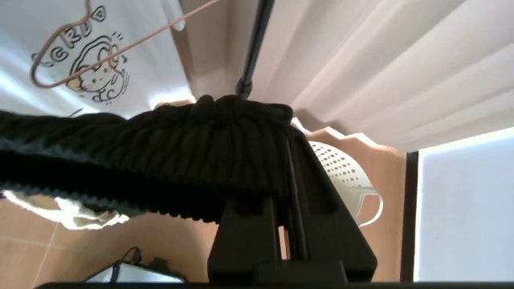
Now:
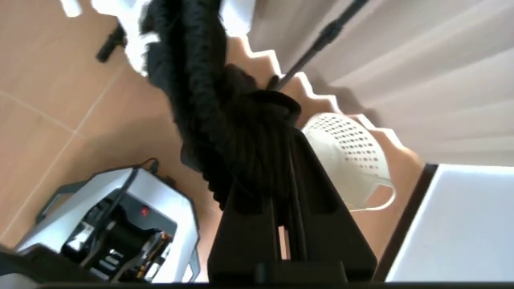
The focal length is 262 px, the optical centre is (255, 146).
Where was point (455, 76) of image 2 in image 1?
[388, 76]
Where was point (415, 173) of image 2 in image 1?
[400, 167]
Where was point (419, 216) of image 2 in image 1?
[420, 209]
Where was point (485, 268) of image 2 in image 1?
[499, 246]
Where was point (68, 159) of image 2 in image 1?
[48, 276]
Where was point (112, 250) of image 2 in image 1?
out of view
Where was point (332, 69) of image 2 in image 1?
[281, 100]
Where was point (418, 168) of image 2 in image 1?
[401, 160]
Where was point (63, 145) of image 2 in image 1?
[40, 263]
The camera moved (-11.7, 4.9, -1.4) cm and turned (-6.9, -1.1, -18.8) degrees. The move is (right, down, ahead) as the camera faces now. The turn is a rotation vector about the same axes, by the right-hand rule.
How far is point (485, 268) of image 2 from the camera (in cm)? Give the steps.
Match in image 1: (499, 246)
Lens distortion: small
Without the rotation = (499, 246) rotated by (6.9, 1.1, 18.8) degrees = (456, 283)
Parallax in x = 456 - 485 = -29 px
Pixels from centre = 456 - 255 = 201 px
Depth = (focal length · move right - pixels from centre · move ahead) / parallax = (262 · (-11.7) - 201 · (-1.4)) / (-29) = (-3065.4 - (-281.4)) / (-29) = -2784 / (-29) = 96.0 cm
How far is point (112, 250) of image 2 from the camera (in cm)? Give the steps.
Match in image 1: out of view, so can't triangulate
Depth ≈ 93.1 cm
